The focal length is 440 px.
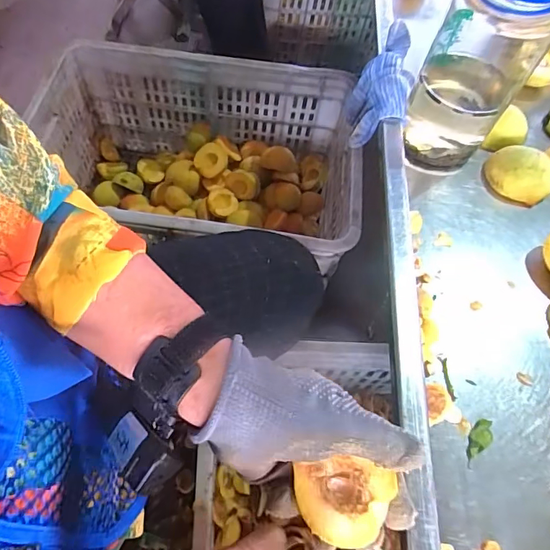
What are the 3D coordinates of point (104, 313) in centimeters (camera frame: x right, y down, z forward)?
(-10.6, 2.3, 26.9)

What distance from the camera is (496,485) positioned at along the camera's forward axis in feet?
1.202

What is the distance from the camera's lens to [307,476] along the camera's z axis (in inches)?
10.71

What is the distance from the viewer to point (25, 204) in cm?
25.0

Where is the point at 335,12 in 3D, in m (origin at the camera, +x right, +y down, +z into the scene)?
(0.138, -0.603, 0.982)

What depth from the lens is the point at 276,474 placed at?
27.7 cm

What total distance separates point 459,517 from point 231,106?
71.4 cm

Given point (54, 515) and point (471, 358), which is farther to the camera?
point (471, 358)

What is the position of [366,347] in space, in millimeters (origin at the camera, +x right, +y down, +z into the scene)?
(107, 84, 539)

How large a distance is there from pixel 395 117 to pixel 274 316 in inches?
9.40

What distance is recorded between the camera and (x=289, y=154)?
2.663 ft

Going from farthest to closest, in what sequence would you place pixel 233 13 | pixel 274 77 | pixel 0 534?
1. pixel 233 13
2. pixel 274 77
3. pixel 0 534

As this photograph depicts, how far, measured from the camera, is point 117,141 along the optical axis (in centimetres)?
93.7

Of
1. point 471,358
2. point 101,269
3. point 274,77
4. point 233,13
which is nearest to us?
point 101,269

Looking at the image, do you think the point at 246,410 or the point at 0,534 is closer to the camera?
the point at 0,534

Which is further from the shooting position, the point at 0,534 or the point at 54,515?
the point at 54,515

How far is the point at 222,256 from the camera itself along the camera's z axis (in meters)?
0.448

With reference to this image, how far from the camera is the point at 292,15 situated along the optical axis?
0.987m

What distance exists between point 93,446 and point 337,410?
0.180m

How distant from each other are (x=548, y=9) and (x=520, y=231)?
20.6 centimetres

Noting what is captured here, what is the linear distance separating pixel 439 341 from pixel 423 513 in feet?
0.493

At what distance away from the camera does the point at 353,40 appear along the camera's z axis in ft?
3.434

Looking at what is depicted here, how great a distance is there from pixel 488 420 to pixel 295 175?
56.7 centimetres
